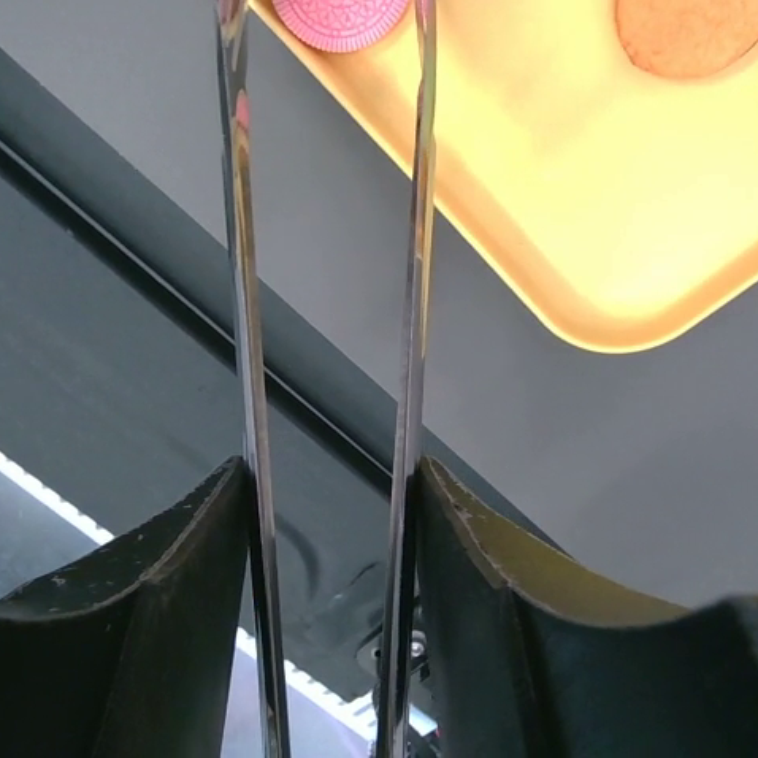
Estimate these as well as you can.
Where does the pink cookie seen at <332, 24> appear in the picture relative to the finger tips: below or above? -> above
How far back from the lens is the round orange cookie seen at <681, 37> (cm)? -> ~18 cm
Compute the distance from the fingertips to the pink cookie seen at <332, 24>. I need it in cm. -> ~14 cm
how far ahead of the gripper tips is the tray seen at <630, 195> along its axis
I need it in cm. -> ~10 cm
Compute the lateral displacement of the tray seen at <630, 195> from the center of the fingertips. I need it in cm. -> right: 10 cm
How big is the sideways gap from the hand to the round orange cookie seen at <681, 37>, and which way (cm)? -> right: 10 cm
